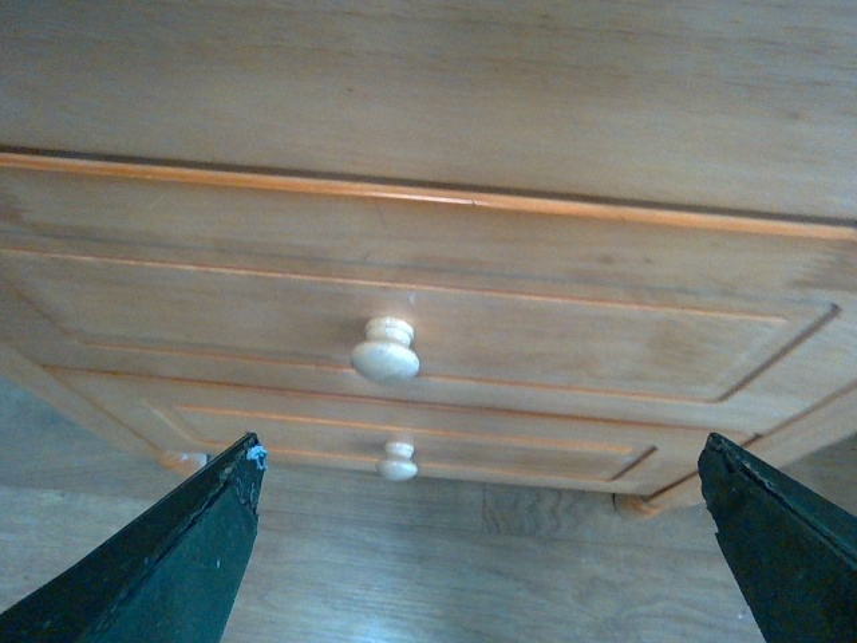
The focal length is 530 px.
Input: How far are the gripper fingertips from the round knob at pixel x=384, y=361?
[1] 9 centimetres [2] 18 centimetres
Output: [1]
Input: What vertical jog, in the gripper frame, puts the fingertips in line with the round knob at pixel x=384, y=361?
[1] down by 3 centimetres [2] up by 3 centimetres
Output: [1]
